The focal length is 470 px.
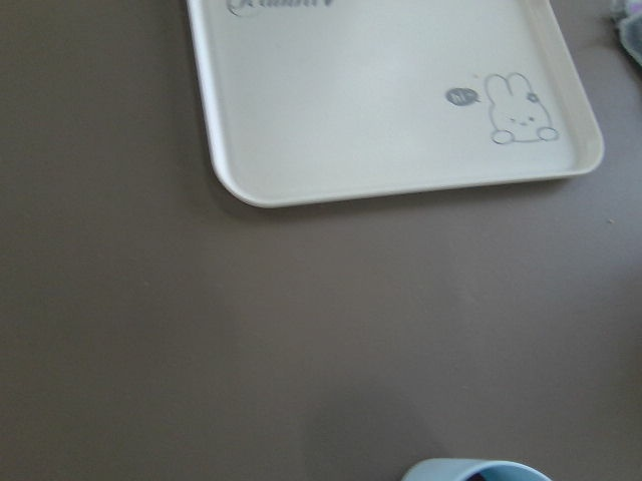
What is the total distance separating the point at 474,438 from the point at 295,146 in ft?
0.763

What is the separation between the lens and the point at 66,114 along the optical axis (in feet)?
1.045

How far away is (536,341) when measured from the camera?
32.9 cm

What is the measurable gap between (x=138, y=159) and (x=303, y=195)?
114 millimetres

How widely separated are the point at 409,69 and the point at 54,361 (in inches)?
12.88

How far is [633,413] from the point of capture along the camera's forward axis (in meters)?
0.325

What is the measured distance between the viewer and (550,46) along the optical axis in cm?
40.7

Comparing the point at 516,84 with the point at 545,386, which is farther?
the point at 516,84

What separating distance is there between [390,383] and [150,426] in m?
0.149

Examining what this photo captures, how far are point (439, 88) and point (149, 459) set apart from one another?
0.334 metres

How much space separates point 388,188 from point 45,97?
24.7 centimetres

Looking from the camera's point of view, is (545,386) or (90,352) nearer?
(90,352)

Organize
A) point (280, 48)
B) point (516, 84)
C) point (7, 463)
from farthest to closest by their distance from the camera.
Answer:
point (516, 84) → point (280, 48) → point (7, 463)

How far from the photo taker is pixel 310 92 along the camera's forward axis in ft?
1.165

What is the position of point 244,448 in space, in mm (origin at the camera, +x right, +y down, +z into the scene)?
(-46, 122, 277)

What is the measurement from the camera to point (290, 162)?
1.098 feet

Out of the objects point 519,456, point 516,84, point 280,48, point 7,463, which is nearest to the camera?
point 7,463

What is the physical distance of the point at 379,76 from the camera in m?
0.370

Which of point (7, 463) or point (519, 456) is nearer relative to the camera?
point (7, 463)

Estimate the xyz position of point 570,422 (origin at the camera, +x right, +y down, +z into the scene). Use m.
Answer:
(0.169, 0.122, 0.316)

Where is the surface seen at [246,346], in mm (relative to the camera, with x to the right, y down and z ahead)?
(-47, 65, 294)

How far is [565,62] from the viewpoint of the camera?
15.94 inches

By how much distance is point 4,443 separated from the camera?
0.257 meters
